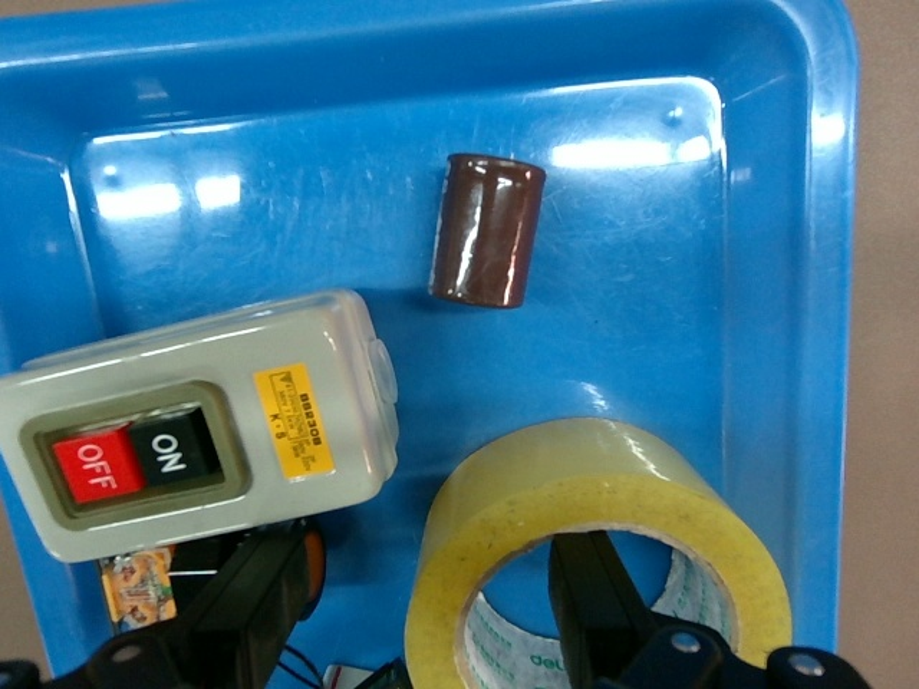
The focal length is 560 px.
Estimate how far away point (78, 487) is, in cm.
14.6
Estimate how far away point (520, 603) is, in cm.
21.6
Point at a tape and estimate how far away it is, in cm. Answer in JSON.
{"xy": [572, 474], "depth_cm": 15.4}
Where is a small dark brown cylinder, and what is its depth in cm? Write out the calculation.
Position in the image: (493, 194)
Edge pixels: (473, 303), (498, 158)
Apparent size = √((498 − 473)² + (303 − 158)²) = 147 px
Actual size ≈ 4.1 cm
Distance from the camera = focal length × actual size / apparent size = 560 × 4.1 / 147 = 15.6 cm
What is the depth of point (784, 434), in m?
0.17
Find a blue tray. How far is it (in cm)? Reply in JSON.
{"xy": [208, 157], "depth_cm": 18.1}
